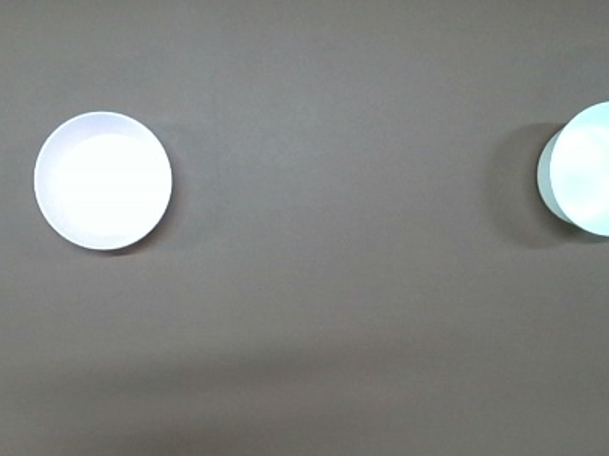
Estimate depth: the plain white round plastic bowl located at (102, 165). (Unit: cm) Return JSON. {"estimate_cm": 55.7}
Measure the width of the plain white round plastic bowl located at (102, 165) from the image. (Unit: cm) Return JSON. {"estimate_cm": 12.5}
